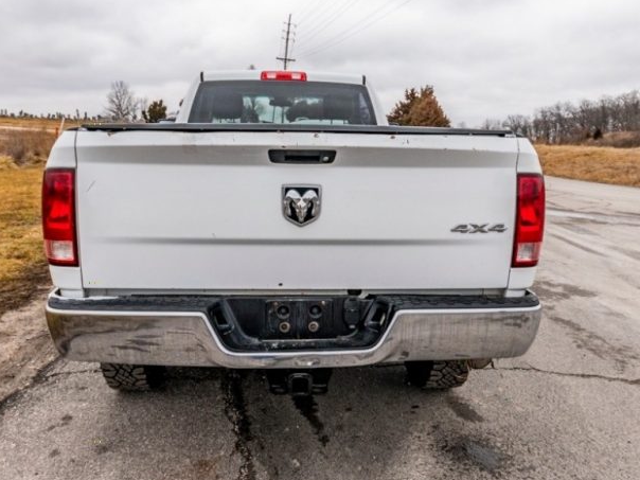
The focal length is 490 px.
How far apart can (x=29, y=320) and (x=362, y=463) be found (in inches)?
131

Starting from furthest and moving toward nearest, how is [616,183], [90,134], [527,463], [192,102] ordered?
[616,183] > [192,102] > [527,463] > [90,134]

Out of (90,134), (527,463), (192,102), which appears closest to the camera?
(90,134)

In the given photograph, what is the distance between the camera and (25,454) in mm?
2451

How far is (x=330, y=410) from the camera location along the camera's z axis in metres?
2.97

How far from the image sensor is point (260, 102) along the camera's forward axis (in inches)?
159

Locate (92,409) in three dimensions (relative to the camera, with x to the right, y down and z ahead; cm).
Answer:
(-134, 100, 289)

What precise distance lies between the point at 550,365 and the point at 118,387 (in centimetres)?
298

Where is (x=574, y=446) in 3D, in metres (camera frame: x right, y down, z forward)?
(1.36, 1.10, 2.72)

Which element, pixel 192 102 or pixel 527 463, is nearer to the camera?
pixel 527 463

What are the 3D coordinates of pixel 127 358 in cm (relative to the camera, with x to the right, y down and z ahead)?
(-86, 53, 218)

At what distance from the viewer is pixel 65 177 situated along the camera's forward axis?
2108mm

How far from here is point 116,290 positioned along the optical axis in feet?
7.36

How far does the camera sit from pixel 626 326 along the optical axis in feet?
14.9

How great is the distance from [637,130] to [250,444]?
257ft

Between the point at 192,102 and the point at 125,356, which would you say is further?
the point at 192,102

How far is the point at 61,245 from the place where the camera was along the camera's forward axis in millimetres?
2164

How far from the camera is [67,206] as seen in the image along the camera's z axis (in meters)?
2.12

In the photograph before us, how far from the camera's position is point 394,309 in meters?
2.26

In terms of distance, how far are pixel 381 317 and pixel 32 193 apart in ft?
42.8

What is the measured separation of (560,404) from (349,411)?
1326 millimetres

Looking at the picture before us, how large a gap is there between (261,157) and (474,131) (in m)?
1.00

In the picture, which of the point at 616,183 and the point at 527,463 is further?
the point at 616,183
